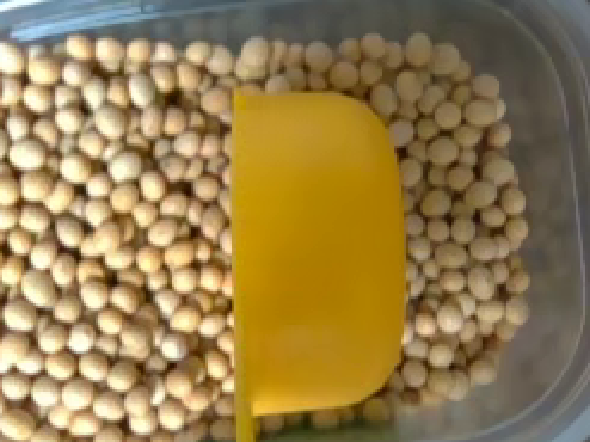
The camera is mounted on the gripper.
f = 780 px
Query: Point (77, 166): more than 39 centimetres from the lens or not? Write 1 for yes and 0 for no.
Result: 0
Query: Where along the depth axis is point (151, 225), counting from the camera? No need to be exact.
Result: 17 centimetres
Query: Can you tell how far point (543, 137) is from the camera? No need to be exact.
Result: 18 centimetres
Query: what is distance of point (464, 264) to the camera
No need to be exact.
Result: 19 centimetres
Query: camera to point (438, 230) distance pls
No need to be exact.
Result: 19 centimetres
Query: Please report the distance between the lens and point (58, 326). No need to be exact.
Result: 16 centimetres
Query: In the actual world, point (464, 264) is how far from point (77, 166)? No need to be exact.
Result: 9 centimetres
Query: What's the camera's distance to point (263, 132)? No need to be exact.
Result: 15 centimetres
